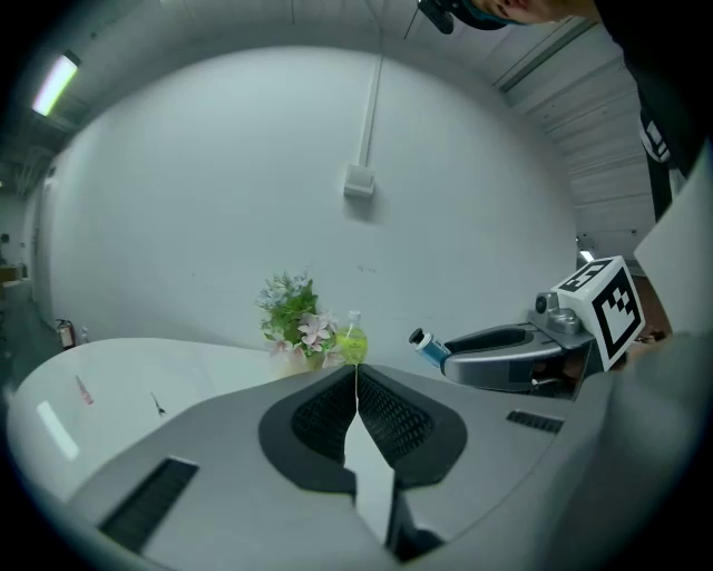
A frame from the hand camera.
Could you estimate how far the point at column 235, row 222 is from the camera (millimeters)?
472
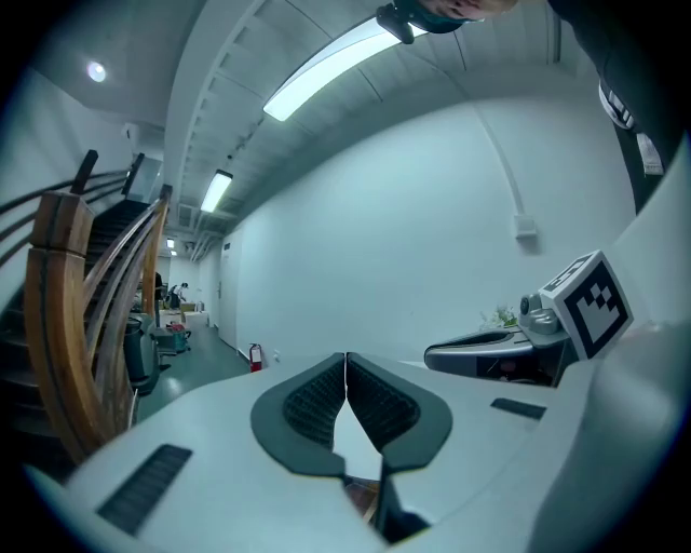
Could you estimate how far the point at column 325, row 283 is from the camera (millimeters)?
1145
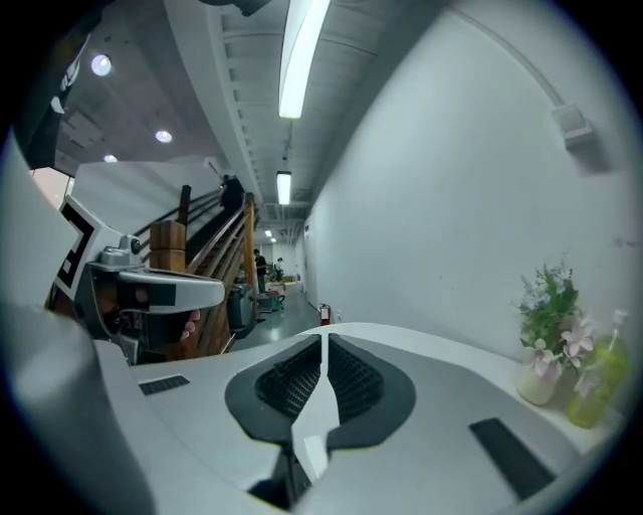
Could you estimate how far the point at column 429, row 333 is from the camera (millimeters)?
547
